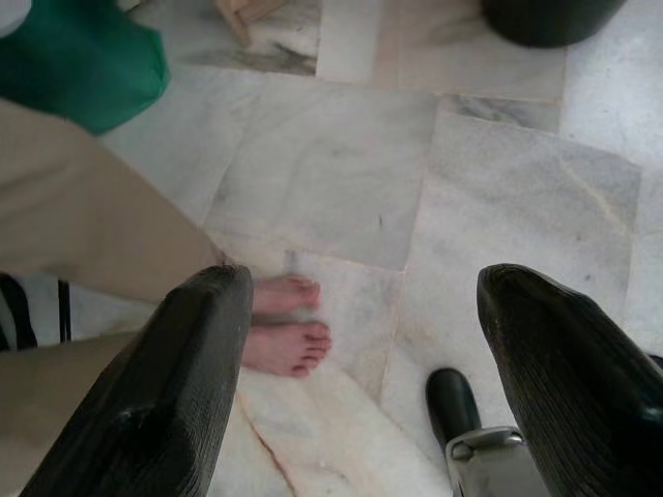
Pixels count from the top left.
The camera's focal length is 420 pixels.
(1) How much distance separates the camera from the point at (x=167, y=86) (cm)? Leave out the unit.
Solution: 86.8
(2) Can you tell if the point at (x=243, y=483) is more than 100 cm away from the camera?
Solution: No.
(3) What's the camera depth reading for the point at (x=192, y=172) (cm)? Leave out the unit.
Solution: 82.5
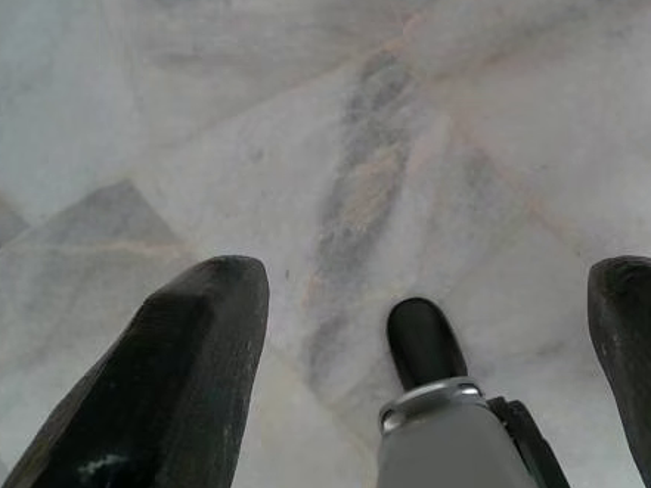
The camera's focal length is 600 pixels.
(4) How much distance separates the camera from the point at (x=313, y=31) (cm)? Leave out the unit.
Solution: 69.9
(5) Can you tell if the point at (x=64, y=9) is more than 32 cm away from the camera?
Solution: Yes.
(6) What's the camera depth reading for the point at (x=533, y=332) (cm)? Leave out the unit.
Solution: 63.5
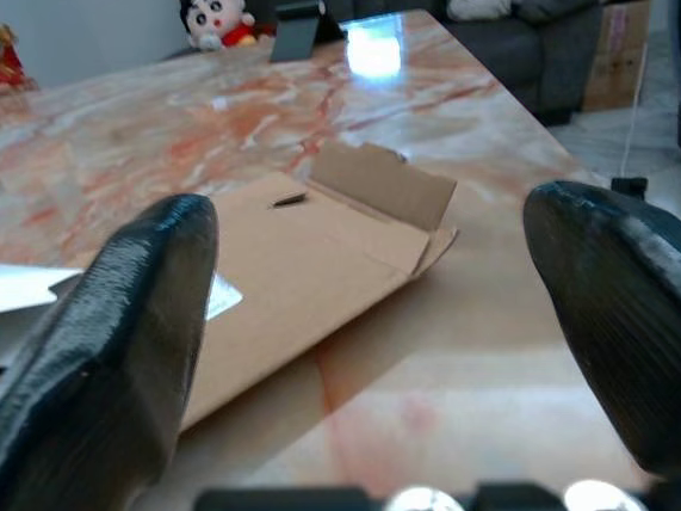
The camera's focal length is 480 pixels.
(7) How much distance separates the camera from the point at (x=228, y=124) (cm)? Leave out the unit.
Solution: 45.8
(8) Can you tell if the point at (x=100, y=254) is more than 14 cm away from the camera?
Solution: No.
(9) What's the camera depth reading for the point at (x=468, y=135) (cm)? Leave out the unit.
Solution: 33.3
